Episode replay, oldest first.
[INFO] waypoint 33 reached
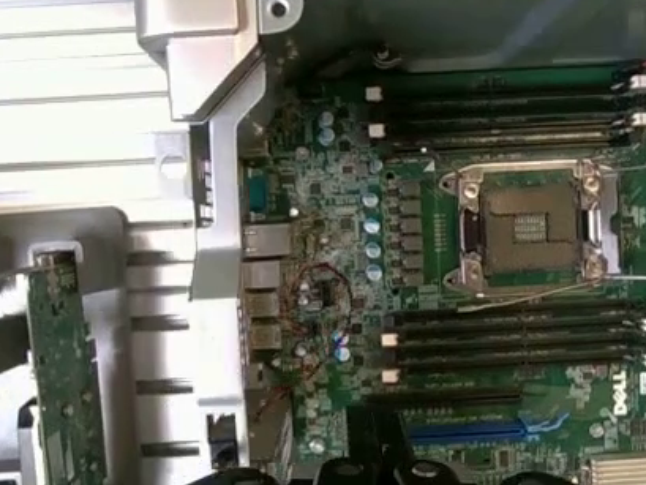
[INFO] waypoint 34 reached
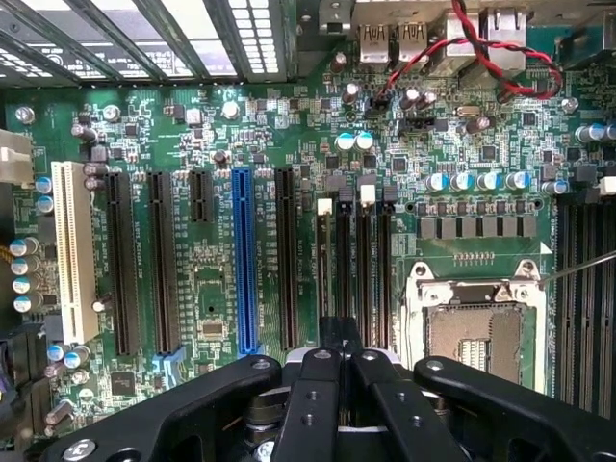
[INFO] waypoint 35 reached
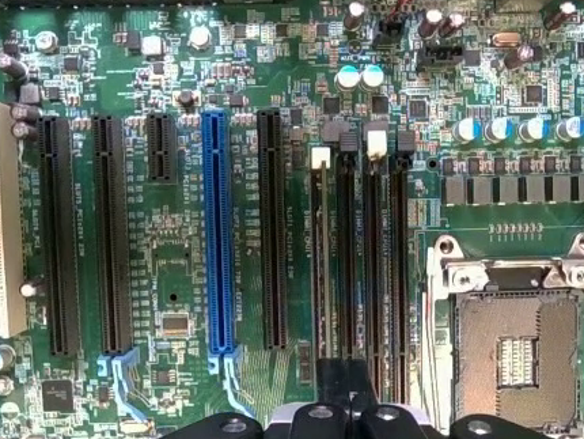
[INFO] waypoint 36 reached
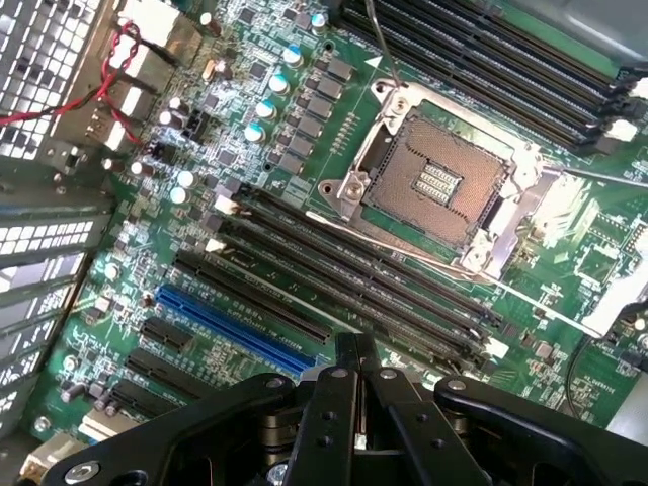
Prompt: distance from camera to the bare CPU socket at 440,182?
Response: Approx. 8 in

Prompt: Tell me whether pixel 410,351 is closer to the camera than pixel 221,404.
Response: No

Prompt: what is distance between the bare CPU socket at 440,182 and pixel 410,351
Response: Approx. 3 in

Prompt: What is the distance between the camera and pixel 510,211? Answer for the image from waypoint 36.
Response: Approx. 8 in

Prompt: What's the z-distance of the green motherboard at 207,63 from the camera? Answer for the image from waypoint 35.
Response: Approx. 8 in

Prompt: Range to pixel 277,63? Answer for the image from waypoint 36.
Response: Approx. 8 in

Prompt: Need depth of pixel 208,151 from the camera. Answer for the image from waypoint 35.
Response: Approx. 8 in

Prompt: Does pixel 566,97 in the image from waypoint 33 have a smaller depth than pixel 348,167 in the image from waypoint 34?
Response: No

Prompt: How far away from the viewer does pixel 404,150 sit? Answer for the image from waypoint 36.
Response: Approx. 8 in

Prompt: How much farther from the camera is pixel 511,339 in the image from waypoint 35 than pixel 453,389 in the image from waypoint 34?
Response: 4 in

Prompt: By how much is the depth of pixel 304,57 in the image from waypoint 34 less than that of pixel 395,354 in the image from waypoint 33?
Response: 6 in

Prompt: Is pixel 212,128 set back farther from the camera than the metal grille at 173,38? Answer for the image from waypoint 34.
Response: Yes

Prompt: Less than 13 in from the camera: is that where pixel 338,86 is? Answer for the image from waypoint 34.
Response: Yes

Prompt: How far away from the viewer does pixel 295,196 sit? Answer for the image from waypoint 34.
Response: Approx. 7 in

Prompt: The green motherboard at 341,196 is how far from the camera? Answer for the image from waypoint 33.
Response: Approx. 14 in

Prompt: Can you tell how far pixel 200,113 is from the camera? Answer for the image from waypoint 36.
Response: Approx. 8 in

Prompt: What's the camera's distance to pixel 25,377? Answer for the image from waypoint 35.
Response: Approx. 8 in

